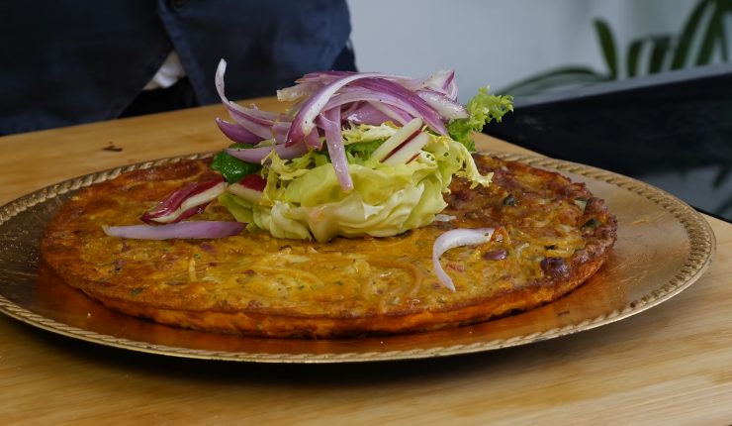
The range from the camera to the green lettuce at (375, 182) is 756 mm.
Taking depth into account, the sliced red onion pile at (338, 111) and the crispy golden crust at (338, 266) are 85 mm apart.
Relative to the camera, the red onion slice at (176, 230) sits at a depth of 771 mm.
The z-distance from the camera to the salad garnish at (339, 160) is 753 mm.
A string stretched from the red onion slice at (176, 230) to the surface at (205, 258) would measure 37 mm.
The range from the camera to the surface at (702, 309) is 734 mm.
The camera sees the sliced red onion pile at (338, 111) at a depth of 767 mm.
